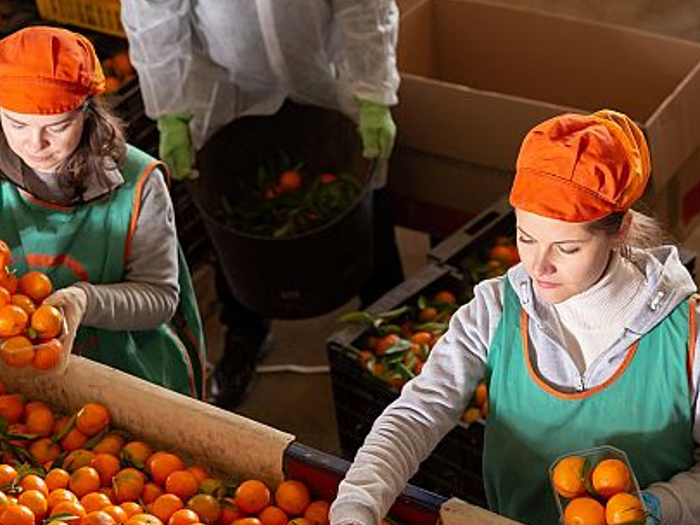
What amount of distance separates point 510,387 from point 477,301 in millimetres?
169

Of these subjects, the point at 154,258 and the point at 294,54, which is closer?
the point at 154,258

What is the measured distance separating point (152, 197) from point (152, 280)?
7.3 inches

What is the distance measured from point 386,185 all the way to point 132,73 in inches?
36.1

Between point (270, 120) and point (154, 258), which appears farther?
point (270, 120)

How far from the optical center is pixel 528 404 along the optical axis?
280 centimetres

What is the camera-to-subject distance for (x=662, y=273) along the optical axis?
2.65 m

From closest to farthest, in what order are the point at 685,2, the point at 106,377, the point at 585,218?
the point at 585,218 → the point at 106,377 → the point at 685,2

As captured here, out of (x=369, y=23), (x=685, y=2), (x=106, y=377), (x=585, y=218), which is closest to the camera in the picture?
(x=585, y=218)

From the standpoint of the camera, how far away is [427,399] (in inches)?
111

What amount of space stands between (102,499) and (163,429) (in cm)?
24

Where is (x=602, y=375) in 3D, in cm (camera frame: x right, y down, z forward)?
(44, 20, 271)

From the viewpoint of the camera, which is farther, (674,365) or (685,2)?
(685,2)

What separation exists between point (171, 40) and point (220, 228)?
0.55 meters

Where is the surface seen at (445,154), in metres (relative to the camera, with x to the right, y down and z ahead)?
(0.30, -0.34, 4.94)

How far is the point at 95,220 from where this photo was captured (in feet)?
11.1

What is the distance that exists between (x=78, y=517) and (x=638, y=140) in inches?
49.5

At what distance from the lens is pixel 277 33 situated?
14.3ft

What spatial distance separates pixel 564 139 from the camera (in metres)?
2.50

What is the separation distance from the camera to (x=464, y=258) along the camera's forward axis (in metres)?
4.48

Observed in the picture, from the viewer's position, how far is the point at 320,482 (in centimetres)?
298

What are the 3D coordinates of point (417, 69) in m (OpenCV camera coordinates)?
(0.24, -0.69, 5.55)

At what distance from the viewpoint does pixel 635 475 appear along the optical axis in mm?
2727
